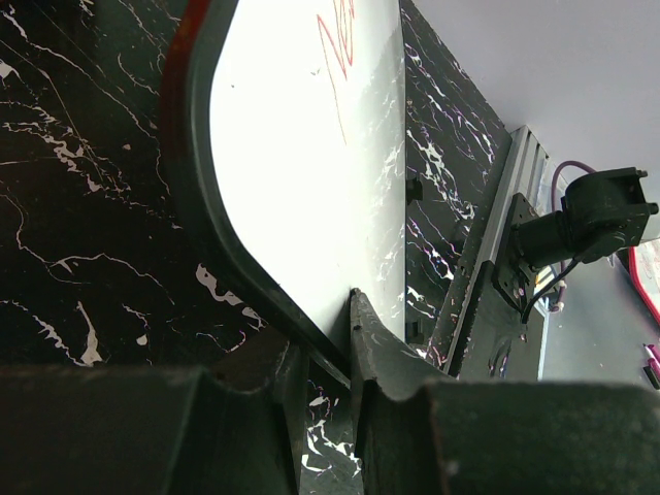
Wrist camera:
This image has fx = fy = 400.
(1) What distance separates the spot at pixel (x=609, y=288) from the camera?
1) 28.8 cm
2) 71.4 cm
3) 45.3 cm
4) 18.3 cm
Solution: 2
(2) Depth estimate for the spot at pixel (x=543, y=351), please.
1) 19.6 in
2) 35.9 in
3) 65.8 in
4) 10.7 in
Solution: 1
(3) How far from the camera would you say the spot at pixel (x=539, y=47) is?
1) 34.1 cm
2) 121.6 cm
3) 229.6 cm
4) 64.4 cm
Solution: 4
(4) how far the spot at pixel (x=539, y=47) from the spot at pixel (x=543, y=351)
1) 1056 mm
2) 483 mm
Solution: 2
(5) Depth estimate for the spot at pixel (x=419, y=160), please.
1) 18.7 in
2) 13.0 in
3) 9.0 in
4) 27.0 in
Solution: 1
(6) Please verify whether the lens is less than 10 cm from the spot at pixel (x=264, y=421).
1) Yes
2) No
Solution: 1
